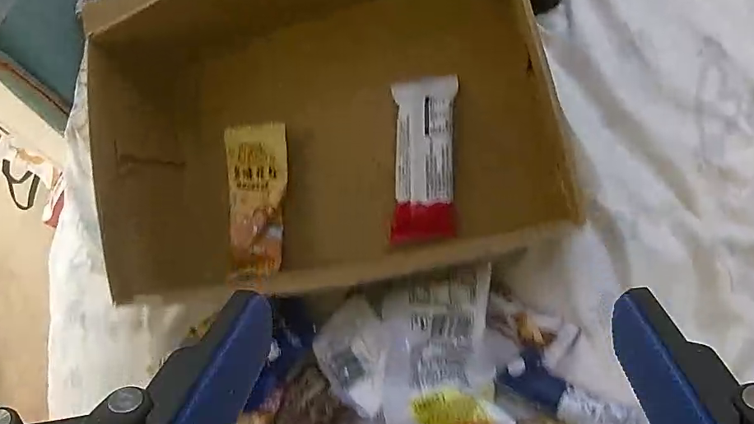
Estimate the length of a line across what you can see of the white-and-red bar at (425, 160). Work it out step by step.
Actual size ≈ 3.7 cm
Edges: (395, 160), (453, 160)
Apparent size = 453 - 395 = 58 px
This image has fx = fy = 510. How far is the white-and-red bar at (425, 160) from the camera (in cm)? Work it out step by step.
Distance = focal length · actual size / apparent size = 510 · 3.7 / 58 = 32.5 cm
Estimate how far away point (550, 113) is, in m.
0.24
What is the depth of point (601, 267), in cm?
27.8
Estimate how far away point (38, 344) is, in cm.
96.4
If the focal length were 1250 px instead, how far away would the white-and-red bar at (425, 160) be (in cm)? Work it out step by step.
Distance = focal length · actual size / apparent size = 1250 · 3.7 / 58 = 79.7 cm
